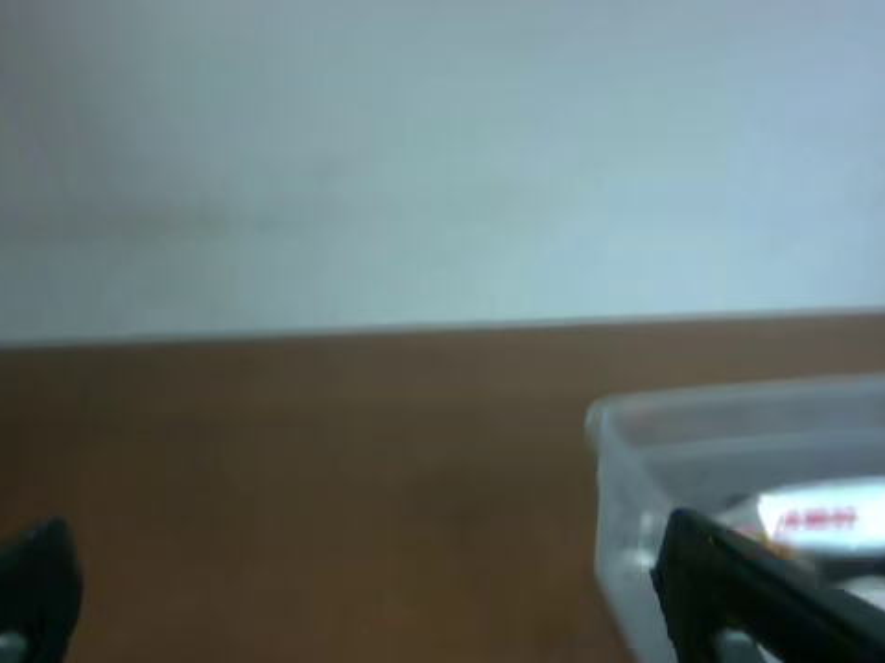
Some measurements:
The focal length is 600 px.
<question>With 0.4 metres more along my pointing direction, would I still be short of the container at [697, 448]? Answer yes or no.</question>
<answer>No</answer>
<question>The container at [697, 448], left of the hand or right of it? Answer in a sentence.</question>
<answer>To center on the container at [697, 448], the arm must translate right.</answer>
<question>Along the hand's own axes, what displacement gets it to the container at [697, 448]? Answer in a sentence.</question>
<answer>In the end effector's own frame, reaching the container at [697, 448] takes a move of 0.172 metres right, 0.122 metres down and 0.186 metres forward.</answer>
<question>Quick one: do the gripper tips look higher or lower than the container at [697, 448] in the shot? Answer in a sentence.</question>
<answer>In the shot, the gripper tips appear lower than the container at [697, 448].</answer>
